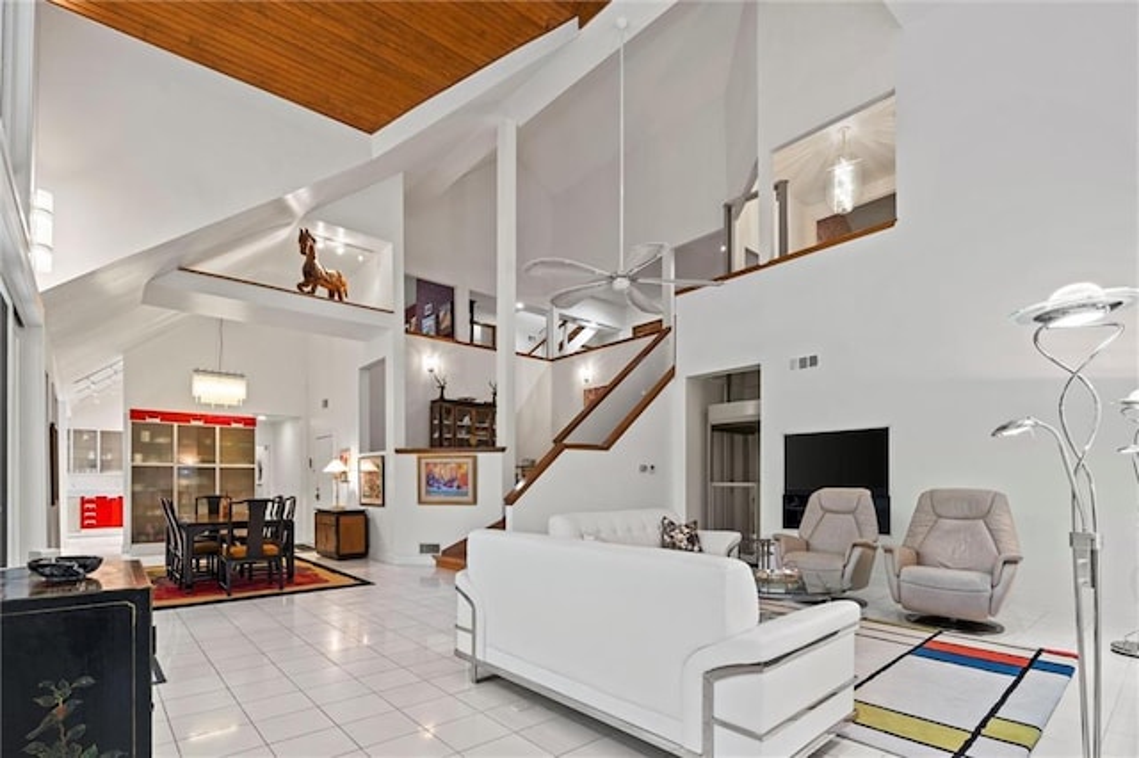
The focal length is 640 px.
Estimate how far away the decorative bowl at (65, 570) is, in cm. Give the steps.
Opposite edges: (27, 566), (100, 566)
True size ≈ 29.0 cm
Apparent size = 100 − 27 = 73 px
Distance from the camera = focal length × true size ÷ apparent size = 640 × 29.0 ÷ 73 = 254.2 cm
